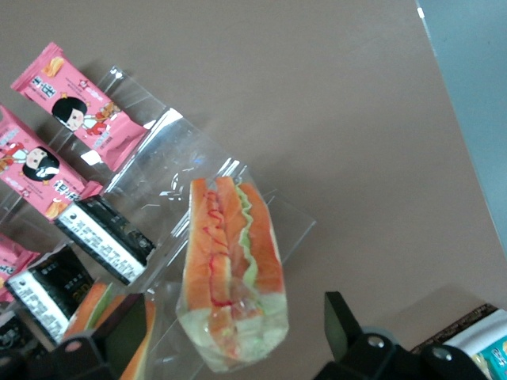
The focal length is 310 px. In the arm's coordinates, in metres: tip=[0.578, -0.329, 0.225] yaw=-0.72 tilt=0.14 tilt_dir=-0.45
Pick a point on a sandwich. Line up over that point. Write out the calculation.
Sandwich: at (232, 273)
Going straight down, the gripper lands at: (237, 295)
Offset right in the image ≈ -0.003 m
Offset up in the image ≈ 0.013 m
Image right, in the arm's axes = (cos(yaw), sin(yaw)) = (cos(-0.72), sin(-0.72)) = (0.752, -0.659)
Image up, in the arm's axes = (-sin(yaw), cos(yaw)) = (0.659, 0.752)
Move = offset right × image right + offset up × image up = -0.003 × (0.752, -0.659) + 0.013 × (0.659, 0.752) = (0.006, 0.012) m
New position = tip + move = (0.578, -0.329) + (0.006, 0.012) = (0.584, -0.317) m
Distance to move = √(0.006² + 0.012²) = 0.013 m
Lined up before moving (within 0.02 m)? 0.013 < 0.02, so yes
